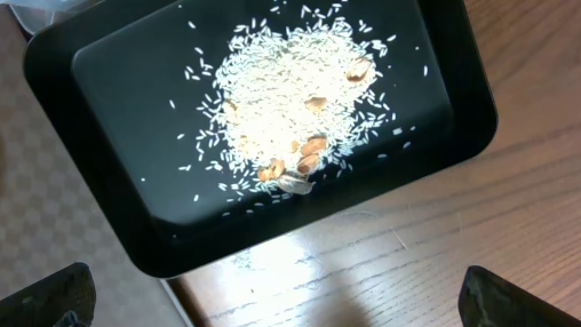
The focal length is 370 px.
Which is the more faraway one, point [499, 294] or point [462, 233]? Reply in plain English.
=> Point [462, 233].
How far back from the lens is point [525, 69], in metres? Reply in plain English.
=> I'd say 0.279 meters.
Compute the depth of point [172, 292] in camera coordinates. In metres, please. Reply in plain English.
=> Roughly 0.310 meters.
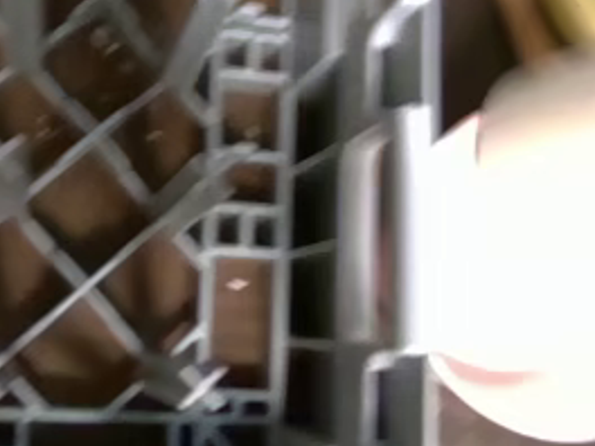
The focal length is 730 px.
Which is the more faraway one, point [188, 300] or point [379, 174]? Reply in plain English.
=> Point [188, 300].
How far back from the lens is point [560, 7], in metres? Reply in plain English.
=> I'd say 0.332 meters.
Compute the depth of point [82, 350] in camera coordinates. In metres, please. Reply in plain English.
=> Roughly 0.252 meters.
